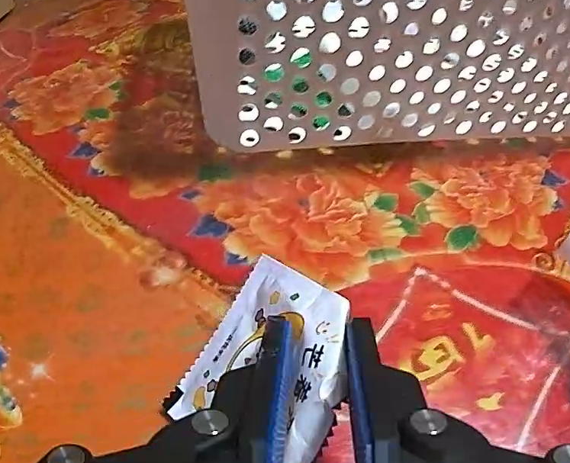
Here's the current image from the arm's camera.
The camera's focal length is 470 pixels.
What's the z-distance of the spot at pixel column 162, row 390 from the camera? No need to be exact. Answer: 6 inches
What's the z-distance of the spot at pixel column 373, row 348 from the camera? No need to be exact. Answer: 4 inches
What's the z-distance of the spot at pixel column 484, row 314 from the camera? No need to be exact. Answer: 7 inches
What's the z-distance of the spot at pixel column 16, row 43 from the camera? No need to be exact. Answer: 14 inches
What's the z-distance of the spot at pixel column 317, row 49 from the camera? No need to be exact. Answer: 7 inches
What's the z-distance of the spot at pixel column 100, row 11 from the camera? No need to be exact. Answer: 16 inches
